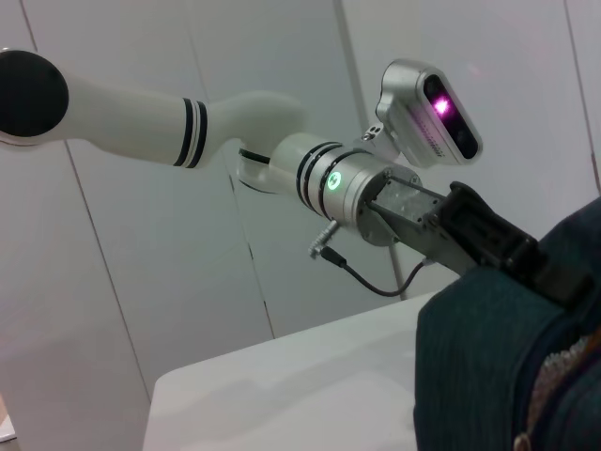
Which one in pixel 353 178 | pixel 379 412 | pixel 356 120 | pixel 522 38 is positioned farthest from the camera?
pixel 356 120

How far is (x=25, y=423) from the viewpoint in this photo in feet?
5.247

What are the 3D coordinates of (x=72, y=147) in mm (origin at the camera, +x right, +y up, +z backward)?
(-612, 209, -1499)

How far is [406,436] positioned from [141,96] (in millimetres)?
348

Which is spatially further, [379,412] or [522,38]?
[522,38]

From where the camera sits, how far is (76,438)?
162.1 cm

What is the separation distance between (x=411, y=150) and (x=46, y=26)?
1339 millimetres

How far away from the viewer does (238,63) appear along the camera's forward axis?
147.0 cm

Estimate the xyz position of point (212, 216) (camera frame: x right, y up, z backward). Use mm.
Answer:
(-258, 31, -1555)

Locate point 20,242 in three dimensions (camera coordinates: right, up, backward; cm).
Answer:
(-76.3, -4.0, -152.8)

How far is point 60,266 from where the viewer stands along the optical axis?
1.547 metres

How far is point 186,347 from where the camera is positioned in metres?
1.615

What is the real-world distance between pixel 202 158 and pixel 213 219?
1.095 metres

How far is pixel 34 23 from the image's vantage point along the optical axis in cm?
144.6

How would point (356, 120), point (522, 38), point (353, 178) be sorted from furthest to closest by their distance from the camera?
point (356, 120) → point (522, 38) → point (353, 178)

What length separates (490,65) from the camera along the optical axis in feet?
2.673

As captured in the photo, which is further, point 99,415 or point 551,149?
point 99,415

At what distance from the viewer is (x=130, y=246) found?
1556 mm

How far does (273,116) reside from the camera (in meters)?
0.478

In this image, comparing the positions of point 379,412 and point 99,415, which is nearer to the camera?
point 379,412

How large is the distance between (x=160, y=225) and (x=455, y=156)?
1.250m

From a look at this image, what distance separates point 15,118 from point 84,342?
1.320m

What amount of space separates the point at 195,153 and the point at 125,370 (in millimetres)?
1298
